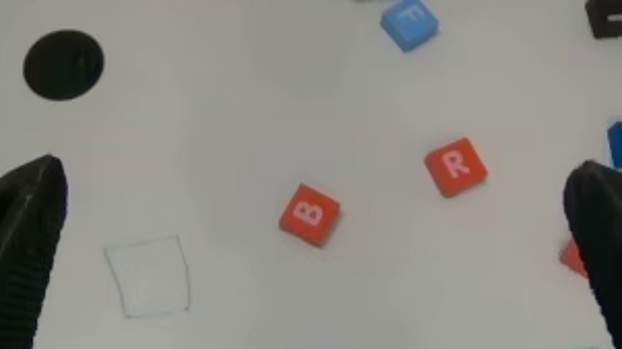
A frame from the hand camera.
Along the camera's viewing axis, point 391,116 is 0.476 meters out.
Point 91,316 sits 0.411 meters from the camera.
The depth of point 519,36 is 0.507 meters.
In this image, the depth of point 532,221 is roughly 0.456 meters.
